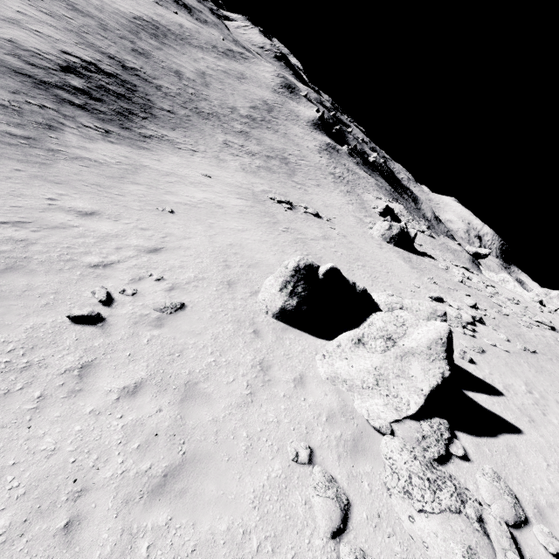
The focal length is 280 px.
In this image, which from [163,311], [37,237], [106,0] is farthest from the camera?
[106,0]

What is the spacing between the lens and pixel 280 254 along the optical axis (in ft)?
50.8

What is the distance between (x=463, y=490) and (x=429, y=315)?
511cm

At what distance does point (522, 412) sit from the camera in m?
9.63

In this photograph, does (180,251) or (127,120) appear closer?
(180,251)

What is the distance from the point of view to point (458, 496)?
5.87 metres

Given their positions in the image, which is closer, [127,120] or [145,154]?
[145,154]

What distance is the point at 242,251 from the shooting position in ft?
46.1

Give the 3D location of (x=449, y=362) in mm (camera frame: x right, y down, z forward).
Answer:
(4929, 2395, 8109)

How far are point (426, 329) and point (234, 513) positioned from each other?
686 centimetres

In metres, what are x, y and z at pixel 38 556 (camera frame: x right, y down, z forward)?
(-3.20, 3.69, 3.72)

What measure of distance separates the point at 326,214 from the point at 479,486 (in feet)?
92.2

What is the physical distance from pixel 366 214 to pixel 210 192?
33.0 m

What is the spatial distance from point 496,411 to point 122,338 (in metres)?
11.8

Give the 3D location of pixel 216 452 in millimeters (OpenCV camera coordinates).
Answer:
(-1258, 3443, 5551)

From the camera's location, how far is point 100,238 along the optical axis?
1054 centimetres

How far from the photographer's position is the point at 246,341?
28.1 feet

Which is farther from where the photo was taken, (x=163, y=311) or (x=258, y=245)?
(x=258, y=245)

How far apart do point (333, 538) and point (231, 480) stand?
6.73 ft

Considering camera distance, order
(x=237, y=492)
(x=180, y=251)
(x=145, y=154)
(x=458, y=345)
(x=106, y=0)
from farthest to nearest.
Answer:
(x=106, y=0), (x=145, y=154), (x=458, y=345), (x=180, y=251), (x=237, y=492)

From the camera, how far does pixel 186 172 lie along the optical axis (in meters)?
23.4

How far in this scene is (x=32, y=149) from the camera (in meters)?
13.7

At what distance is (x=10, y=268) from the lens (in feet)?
24.8
